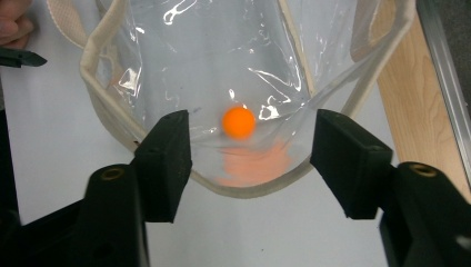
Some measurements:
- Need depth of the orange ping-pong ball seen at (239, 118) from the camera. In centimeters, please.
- about 30.6 centimeters
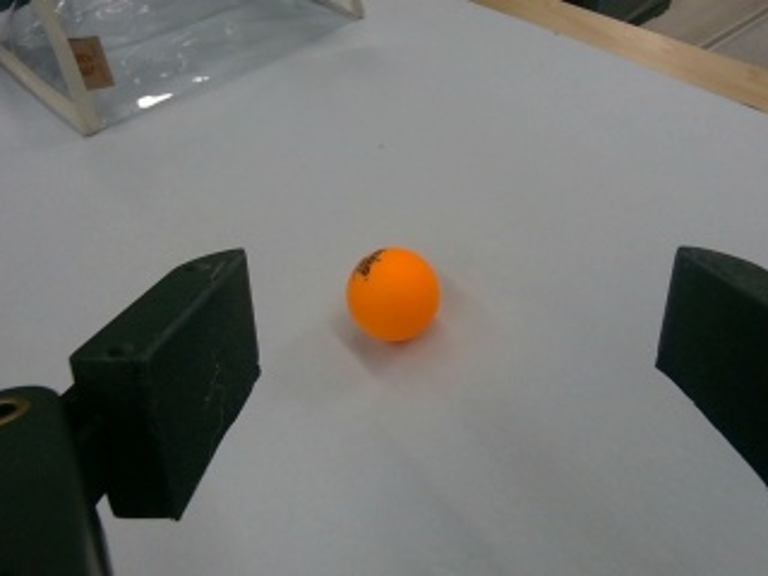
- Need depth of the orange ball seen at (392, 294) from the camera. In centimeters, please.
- about 21.0 centimeters
